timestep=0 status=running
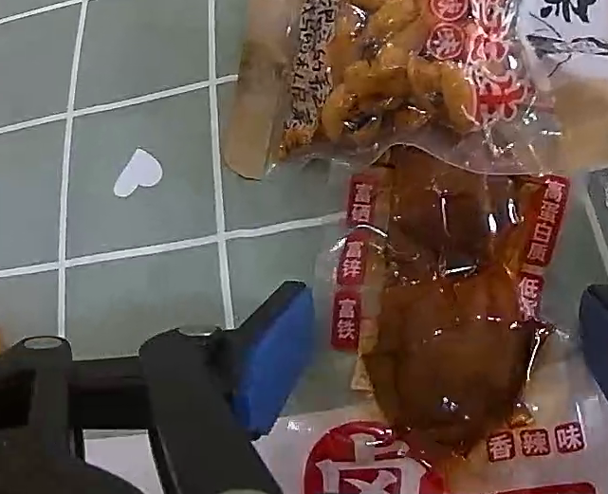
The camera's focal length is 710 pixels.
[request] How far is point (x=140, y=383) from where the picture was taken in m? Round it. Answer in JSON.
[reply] {"answer_m": 0.10}
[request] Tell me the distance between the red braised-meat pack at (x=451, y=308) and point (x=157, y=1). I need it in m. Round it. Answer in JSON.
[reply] {"answer_m": 0.14}
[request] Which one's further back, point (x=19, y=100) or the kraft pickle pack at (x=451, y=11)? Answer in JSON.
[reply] {"answer": "point (x=19, y=100)"}
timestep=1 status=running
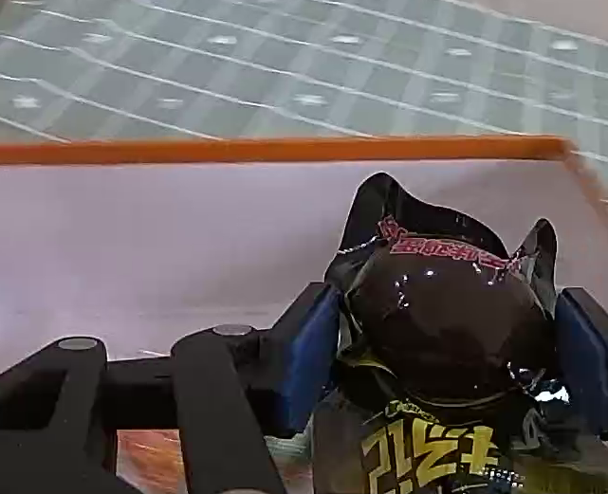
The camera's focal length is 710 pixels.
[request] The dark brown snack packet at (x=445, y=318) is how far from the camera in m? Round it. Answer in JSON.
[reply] {"answer_m": 0.14}
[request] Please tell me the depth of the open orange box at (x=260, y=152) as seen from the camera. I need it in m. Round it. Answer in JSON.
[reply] {"answer_m": 0.30}
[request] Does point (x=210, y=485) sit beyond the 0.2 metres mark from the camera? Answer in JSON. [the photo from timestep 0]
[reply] {"answer": false}
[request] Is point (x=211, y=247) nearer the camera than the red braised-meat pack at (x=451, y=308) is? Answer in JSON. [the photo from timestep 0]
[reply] {"answer": false}
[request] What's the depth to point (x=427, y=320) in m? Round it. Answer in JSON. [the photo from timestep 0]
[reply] {"answer_m": 0.15}
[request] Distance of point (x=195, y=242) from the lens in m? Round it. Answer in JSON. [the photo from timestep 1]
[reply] {"answer_m": 0.33}
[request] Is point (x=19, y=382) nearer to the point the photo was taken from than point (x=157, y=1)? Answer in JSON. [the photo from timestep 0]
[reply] {"answer": true}
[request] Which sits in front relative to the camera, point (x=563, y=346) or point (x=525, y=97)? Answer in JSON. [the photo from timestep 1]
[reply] {"answer": "point (x=563, y=346)"}
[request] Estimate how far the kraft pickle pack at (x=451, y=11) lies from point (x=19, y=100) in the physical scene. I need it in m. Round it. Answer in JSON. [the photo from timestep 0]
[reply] {"answer_m": 0.14}
